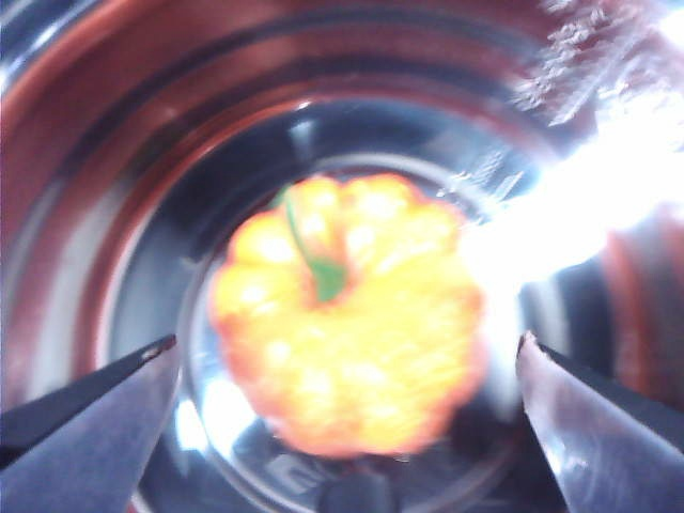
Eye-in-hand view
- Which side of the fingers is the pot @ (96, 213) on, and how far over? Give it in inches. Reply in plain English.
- To line the gripper up with the pot @ (96, 213), it needs to move 3.4 inches to the left.
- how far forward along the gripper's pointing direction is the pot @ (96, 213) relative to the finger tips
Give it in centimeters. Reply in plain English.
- The approach depth from the fingertips to the pot @ (96, 213) is about 4.4 centimeters.
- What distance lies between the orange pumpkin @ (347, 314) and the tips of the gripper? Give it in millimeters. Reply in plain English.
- Measured from the fingertips, the orange pumpkin @ (347, 314) is 16 millimeters away.
